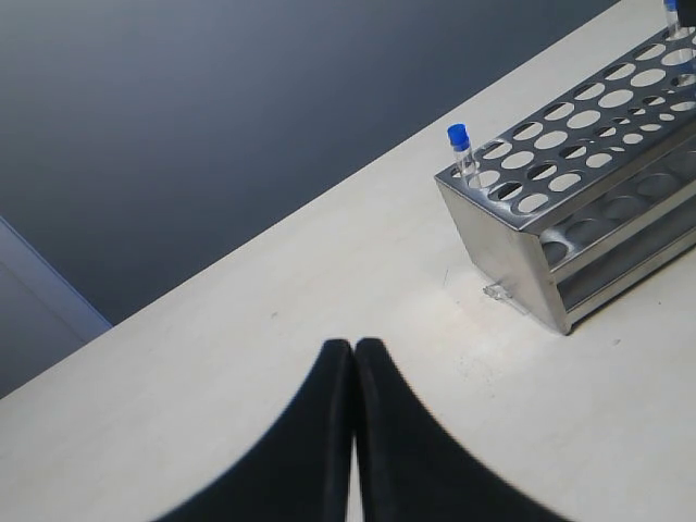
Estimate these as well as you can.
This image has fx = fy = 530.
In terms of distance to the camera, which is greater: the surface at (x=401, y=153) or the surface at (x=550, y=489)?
surface at (x=401, y=153)
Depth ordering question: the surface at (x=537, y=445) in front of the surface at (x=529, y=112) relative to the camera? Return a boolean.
true
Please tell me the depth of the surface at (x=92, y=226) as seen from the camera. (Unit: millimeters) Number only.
1017
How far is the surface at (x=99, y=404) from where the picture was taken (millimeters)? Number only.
564
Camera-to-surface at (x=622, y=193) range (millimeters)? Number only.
347
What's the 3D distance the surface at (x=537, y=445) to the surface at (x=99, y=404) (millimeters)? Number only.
455
